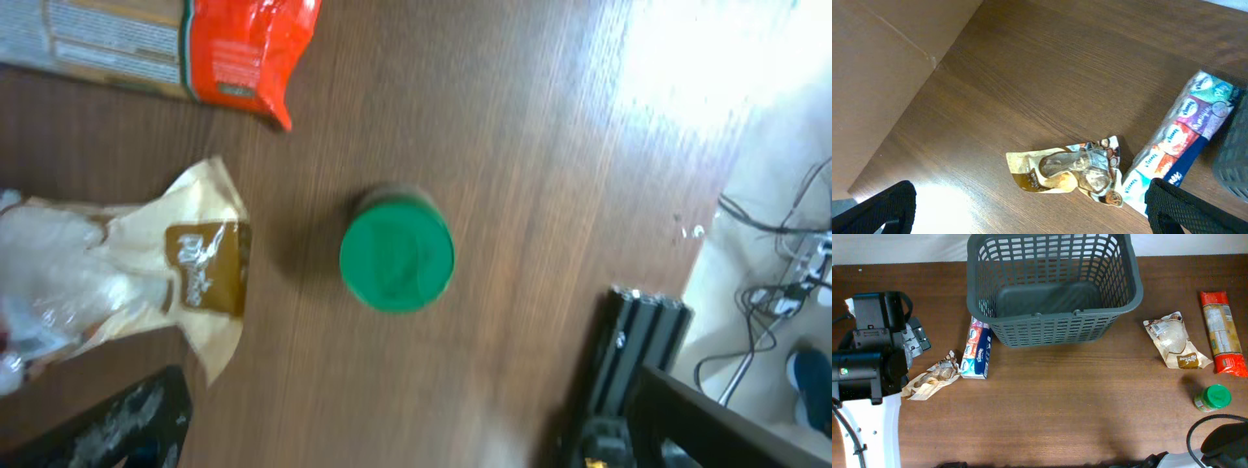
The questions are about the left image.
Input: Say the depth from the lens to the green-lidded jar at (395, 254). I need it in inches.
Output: About 9.5 inches
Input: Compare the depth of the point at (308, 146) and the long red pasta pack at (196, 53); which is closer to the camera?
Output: The long red pasta pack at (196, 53)
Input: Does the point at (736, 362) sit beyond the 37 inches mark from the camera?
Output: Yes
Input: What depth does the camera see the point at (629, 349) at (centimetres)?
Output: About 33.7 centimetres
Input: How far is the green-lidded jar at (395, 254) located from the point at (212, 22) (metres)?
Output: About 0.177 metres
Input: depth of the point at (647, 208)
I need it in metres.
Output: About 0.325 metres
